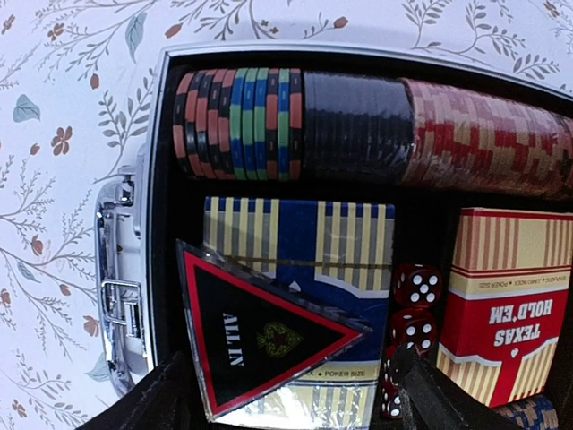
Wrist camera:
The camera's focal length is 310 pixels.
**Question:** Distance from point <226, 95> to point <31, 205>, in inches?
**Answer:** ~5.5 in

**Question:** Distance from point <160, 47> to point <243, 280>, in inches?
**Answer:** ~4.8 in

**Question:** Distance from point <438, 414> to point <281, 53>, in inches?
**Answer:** ~4.7 in

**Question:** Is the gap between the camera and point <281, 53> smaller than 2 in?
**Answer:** no

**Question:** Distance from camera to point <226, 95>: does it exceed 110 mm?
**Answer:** no

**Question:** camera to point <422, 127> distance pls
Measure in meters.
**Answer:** ~0.084 m

